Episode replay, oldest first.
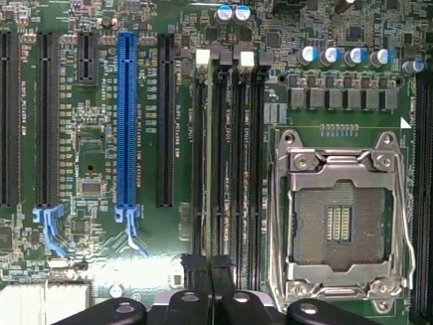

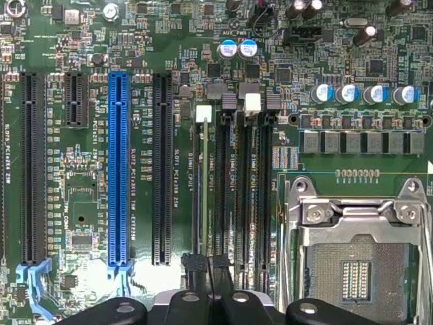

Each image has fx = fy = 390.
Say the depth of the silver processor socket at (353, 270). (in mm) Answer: Around 199 millimetres.
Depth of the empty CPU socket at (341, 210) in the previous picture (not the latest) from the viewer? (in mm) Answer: That's 221 millimetres.
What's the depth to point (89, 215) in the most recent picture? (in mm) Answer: It's about 187 millimetres away.
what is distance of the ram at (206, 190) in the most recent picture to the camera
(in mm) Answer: It's about 190 millimetres away.
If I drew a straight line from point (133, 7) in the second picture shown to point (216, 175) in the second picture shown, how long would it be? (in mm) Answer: Roughly 90 millimetres.
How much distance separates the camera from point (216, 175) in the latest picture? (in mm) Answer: It's roughly 190 millimetres from the lens.
